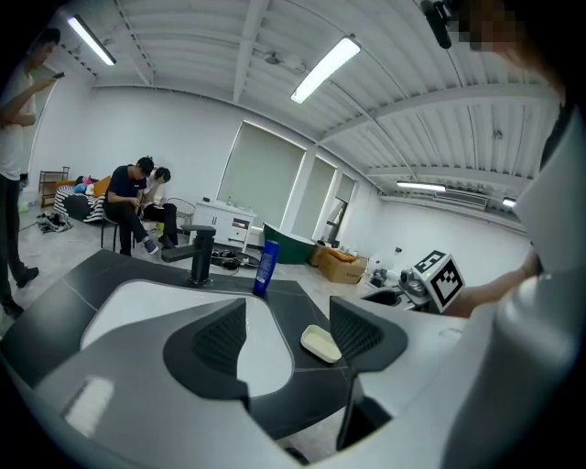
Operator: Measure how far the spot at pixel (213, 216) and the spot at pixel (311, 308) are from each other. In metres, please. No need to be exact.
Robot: 2.2 m
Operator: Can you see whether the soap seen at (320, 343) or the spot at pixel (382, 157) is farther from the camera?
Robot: the spot at pixel (382, 157)
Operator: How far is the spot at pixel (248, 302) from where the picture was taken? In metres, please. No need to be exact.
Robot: 0.4 m
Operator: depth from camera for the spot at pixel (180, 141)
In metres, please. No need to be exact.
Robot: 2.0 m
